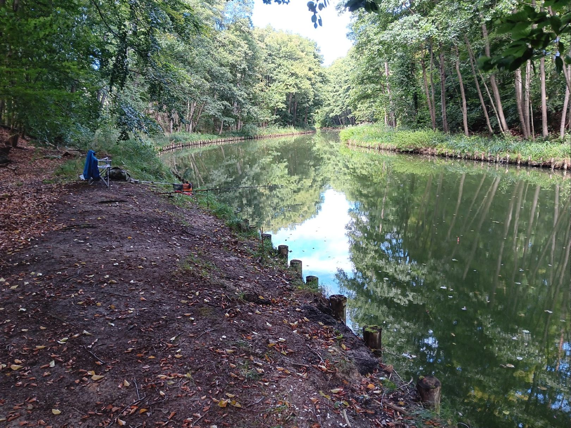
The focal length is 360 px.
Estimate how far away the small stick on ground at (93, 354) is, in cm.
308.6
